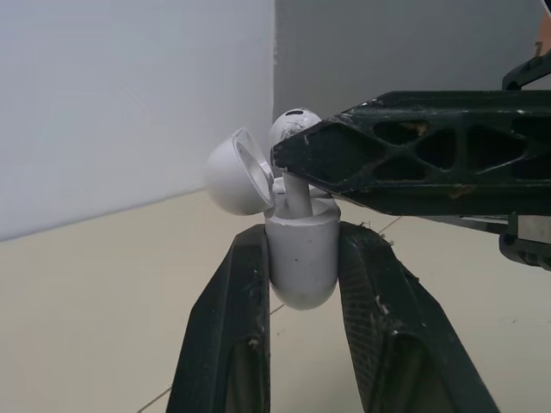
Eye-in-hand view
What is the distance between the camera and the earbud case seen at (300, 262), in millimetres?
Its depth is about 82 mm.

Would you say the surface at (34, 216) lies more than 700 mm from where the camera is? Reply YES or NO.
NO.

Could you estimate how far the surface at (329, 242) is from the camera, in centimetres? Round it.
Approximately 8 cm.

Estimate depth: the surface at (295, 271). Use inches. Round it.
Depth: 3 in.

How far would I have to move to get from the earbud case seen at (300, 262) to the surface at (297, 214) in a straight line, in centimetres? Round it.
Around 1 cm.

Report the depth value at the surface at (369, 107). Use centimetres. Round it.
The depth is 7 cm.

